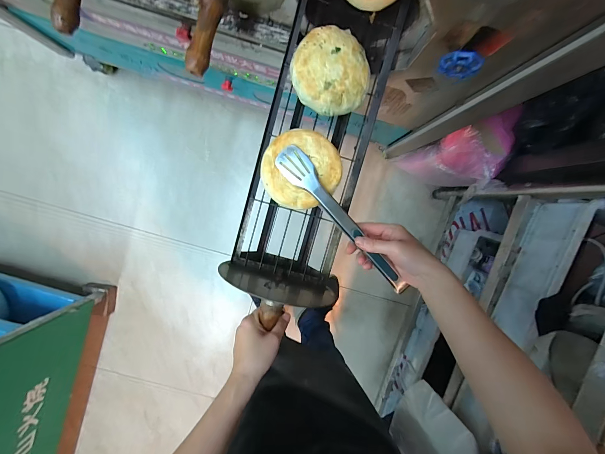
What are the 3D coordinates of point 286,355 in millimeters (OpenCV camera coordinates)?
(-42, 345, 773)

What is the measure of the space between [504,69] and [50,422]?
64.03 inches

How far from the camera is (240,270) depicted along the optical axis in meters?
0.470

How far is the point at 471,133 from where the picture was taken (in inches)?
28.88

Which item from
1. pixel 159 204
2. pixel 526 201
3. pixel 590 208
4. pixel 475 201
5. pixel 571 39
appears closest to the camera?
pixel 571 39

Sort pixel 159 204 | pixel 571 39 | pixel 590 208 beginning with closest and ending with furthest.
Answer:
1. pixel 571 39
2. pixel 590 208
3. pixel 159 204

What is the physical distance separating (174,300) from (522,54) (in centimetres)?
128.1

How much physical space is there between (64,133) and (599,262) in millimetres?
1710

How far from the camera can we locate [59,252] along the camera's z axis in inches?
45.10

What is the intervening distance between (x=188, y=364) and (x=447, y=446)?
101.4 cm

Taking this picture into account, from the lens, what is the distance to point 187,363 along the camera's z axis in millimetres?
1220

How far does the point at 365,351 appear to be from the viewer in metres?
1.216

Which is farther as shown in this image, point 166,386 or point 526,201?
point 166,386

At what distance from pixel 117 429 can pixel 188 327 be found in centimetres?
56.7

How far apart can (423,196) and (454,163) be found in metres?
0.342

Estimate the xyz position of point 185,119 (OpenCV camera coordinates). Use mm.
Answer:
(-451, -413, 1103)

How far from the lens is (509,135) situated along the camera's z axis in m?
0.794

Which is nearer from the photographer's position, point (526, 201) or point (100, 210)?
point (526, 201)

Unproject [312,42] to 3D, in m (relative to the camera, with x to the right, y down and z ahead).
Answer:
(0.015, -0.262, 0.407)

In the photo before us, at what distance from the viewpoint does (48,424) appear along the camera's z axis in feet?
3.317

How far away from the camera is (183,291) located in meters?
1.199

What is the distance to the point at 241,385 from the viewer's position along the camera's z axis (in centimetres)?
38.4
